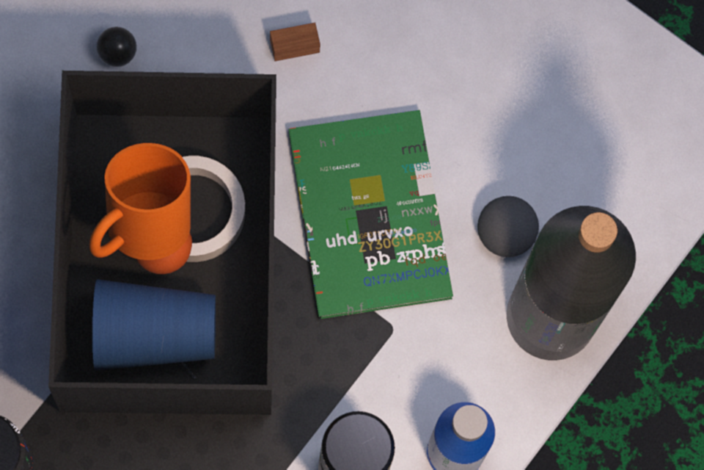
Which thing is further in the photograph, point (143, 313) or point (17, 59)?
point (17, 59)

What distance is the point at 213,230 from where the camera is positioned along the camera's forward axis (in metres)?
2.131

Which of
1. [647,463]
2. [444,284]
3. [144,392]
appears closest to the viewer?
[144,392]

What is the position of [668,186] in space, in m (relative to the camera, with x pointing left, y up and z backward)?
(-0.312, 0.048, -2.165)

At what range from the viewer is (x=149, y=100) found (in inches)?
83.28

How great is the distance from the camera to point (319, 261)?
211.7 centimetres

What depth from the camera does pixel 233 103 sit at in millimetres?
2120

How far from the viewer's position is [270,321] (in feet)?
6.527

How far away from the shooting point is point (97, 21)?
7.175ft

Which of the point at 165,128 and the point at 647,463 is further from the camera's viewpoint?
the point at 647,463

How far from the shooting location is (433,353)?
2.111 meters

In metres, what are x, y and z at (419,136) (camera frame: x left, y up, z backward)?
(-0.066, 0.097, -2.155)

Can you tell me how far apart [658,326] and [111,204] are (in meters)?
1.119

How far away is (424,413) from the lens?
2095 mm

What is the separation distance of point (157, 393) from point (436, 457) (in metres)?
0.264

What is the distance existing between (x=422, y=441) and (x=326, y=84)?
1.210 ft

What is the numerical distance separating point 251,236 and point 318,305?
0.314 feet

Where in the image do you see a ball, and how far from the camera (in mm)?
[507, 226], 2087 mm
